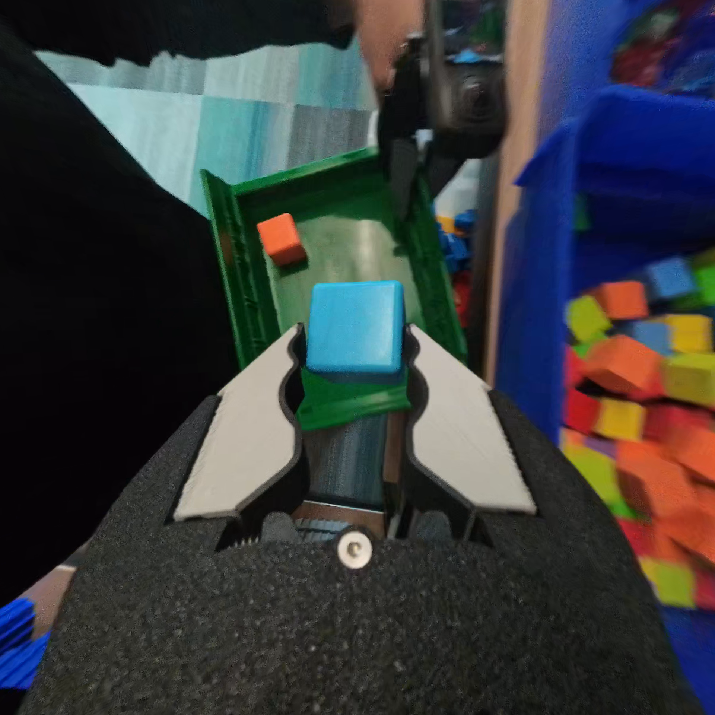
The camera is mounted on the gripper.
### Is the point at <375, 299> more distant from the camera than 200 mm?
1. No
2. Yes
1

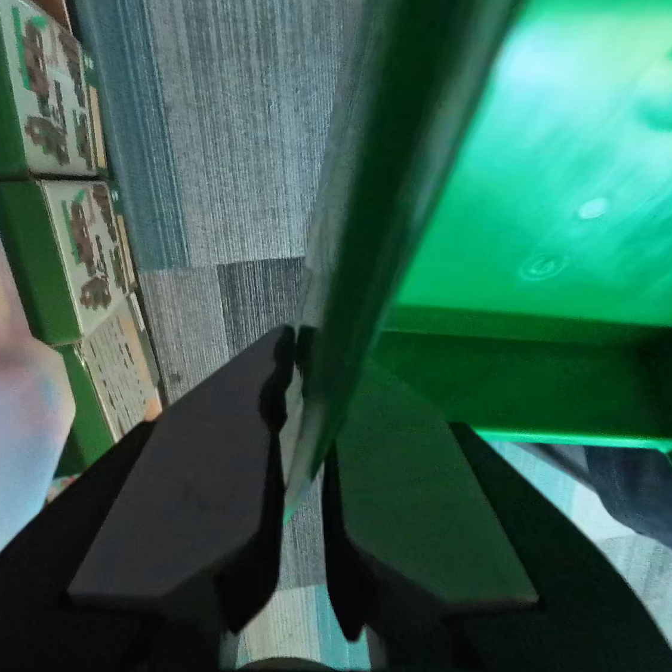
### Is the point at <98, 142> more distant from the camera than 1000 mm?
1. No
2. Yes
1

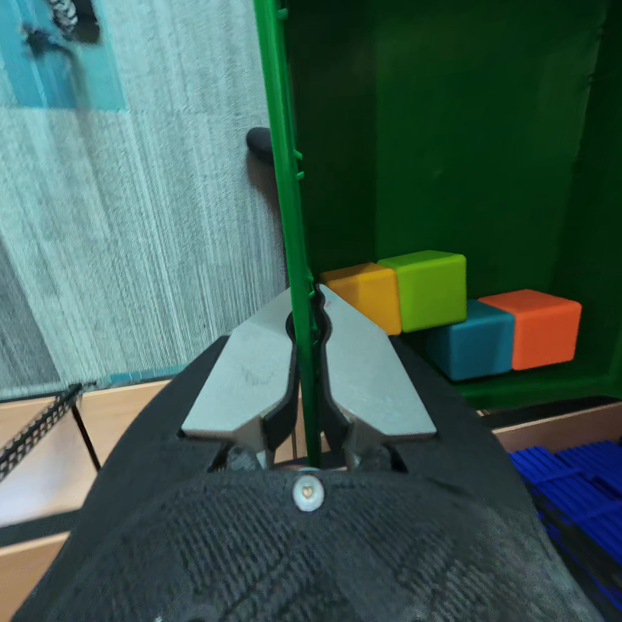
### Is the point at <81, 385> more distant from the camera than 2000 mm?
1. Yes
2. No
2

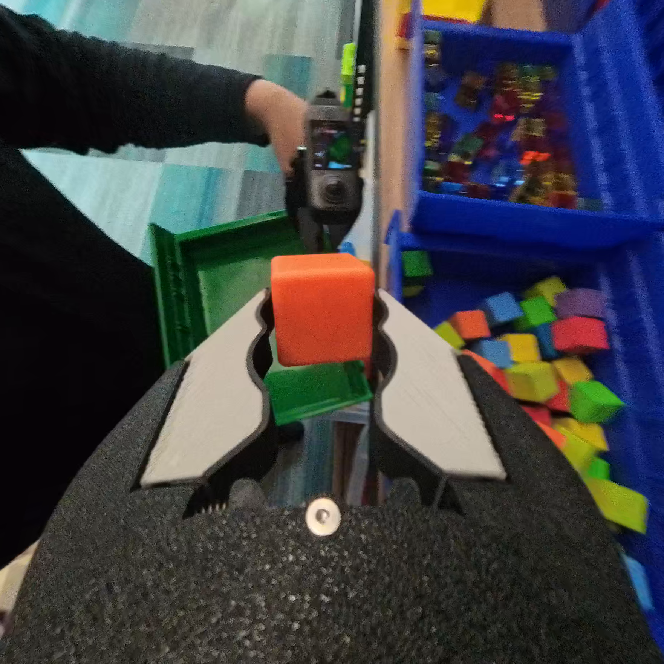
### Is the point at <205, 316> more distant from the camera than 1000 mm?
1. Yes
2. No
2

